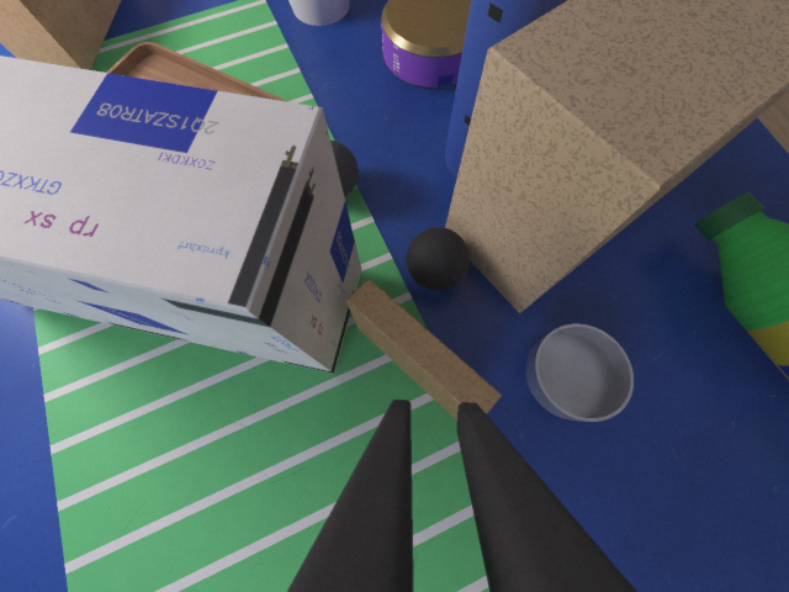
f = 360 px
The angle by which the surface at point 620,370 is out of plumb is 2 degrees.
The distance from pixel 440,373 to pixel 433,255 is 0.074 meters.
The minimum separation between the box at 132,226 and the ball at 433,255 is 0.030 meters.
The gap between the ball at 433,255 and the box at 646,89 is 0.004 meters.
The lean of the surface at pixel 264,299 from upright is 0 degrees.
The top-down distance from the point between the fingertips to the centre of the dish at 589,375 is 0.098 meters.
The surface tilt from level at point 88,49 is 90 degrees.
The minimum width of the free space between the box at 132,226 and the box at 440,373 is 0.008 meters.
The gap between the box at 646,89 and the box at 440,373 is 0.063 meters.
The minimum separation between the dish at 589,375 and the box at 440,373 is 0.034 meters.
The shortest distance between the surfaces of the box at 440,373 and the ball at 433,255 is 0.029 meters.
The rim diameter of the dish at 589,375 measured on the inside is 0.051 meters.
